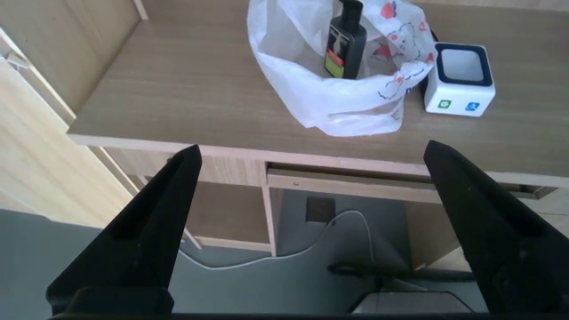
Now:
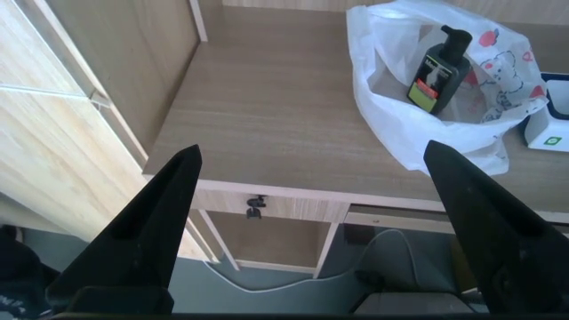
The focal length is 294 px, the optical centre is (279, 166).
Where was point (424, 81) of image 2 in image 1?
[332, 50]
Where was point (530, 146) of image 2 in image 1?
[427, 110]
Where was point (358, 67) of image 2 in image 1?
[251, 30]
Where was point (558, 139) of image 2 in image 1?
[449, 102]
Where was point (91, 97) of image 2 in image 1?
[6, 57]
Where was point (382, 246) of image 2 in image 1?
[341, 226]
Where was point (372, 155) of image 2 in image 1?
[280, 117]
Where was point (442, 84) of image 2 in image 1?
[344, 52]
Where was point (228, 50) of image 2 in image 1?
[166, 27]
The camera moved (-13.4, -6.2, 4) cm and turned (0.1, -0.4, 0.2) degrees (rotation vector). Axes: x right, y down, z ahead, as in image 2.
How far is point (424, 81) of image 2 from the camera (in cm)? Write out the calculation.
In image 1: (332, 50)
Lens distortion: small
Corrected for the turn = (332, 50) rotated by (-0.1, 0.4, -0.2) degrees = (334, 50)
Disparity in x = 334 − 424 = -90 px
Pixels from centre = 334 − 279 = 55 px
Depth = (focal length × move right − pixels from centre × move ahead) / disparity = (294 × (-13.4) − 55 × 4) / (-90) = (-3939.6 − 220) / (-90) = -4159.6 / (-90) = 46.2 cm
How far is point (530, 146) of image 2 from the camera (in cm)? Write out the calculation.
In image 1: (427, 110)
Lens distortion: too large to triangulate
Depth by eye ≈ 43.7 cm
